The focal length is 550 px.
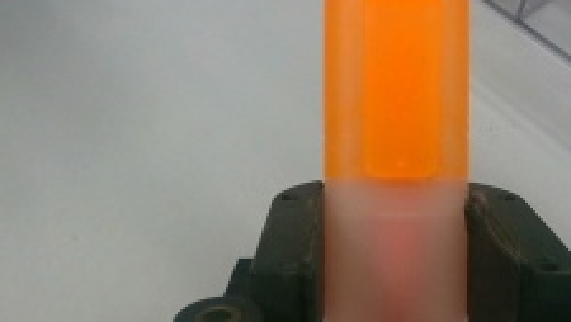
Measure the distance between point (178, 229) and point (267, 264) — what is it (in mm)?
125

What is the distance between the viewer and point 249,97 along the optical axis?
0.222 meters

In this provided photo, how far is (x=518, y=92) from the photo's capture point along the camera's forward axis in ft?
0.687

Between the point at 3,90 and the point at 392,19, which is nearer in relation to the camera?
the point at 392,19

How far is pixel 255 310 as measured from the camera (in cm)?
7.1

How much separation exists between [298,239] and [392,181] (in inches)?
0.66

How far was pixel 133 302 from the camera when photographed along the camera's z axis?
0.594 ft

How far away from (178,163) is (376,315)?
0.452 ft

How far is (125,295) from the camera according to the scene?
18.3 cm

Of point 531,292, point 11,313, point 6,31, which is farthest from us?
point 6,31

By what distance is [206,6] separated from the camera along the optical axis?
250 mm

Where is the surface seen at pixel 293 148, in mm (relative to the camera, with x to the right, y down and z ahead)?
(4, -4, 207)

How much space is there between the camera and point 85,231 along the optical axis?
0.197 meters

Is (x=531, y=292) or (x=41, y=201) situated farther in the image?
(x=41, y=201)

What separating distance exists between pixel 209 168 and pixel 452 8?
0.448 ft

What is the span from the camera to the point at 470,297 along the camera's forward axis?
0.086 meters

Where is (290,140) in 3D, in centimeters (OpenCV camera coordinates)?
(0.3, -0.7, 20.9)
